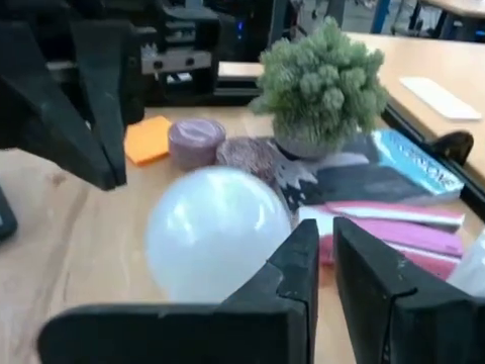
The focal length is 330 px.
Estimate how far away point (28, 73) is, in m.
0.136
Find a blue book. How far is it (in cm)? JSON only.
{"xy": [412, 166], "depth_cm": 41.5}
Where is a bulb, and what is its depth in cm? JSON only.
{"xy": [216, 233], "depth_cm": 11.5}
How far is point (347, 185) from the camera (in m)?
0.373
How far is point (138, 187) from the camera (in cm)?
33.4
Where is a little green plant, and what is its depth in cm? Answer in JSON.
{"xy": [321, 75], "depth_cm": 30.6}
